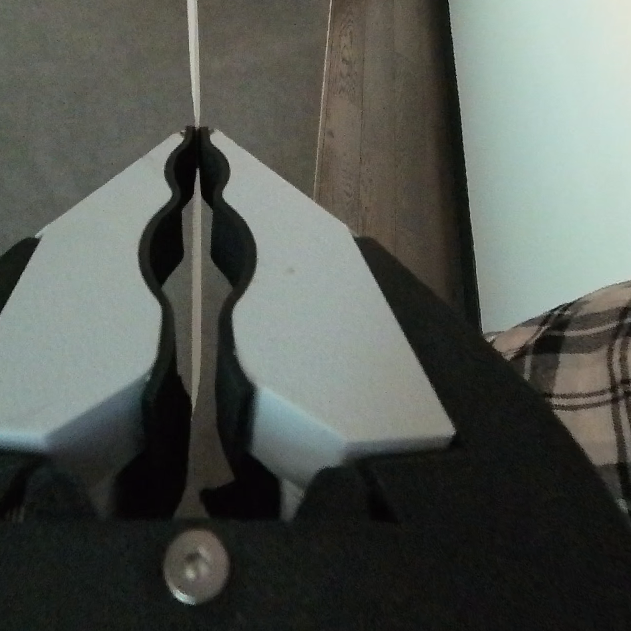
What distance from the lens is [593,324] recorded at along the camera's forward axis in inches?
12.81

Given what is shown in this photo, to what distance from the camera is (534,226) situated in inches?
77.58

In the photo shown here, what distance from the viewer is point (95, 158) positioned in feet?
0.53

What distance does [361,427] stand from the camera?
72 millimetres

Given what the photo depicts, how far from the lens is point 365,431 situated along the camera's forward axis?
72 millimetres

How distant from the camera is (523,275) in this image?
1.95m

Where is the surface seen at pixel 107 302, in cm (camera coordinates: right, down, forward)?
(-3.2, -0.2, 7.9)

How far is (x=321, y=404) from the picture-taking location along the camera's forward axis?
0.240 ft

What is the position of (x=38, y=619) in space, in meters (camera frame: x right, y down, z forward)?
(-0.024, 0.025, 0.049)

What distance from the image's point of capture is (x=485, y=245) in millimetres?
2101

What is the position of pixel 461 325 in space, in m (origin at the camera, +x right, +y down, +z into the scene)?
(0.020, 0.000, 0.086)

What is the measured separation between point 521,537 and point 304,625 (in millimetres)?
26

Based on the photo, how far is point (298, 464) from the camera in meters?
0.08
